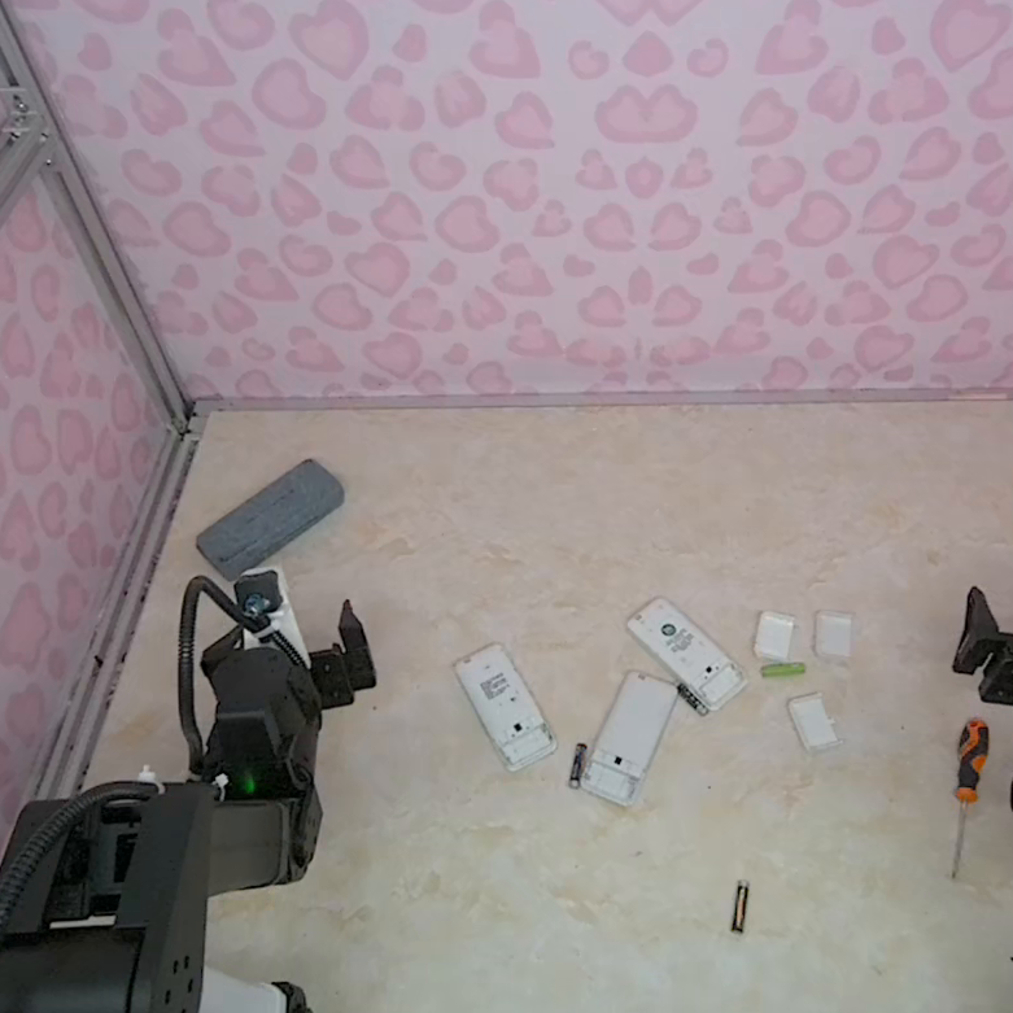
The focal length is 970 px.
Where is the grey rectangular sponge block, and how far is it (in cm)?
(298, 501), 108.9 cm
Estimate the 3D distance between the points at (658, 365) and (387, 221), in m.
0.374
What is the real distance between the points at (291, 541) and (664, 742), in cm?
46.9
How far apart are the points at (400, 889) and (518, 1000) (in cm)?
13.9
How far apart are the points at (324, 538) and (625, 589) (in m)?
0.345
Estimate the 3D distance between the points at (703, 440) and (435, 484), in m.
0.331
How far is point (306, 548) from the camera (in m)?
1.090
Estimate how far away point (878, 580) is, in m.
1.063
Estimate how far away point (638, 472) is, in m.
1.158
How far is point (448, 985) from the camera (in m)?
0.805
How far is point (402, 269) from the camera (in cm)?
110.9
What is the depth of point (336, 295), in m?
1.138
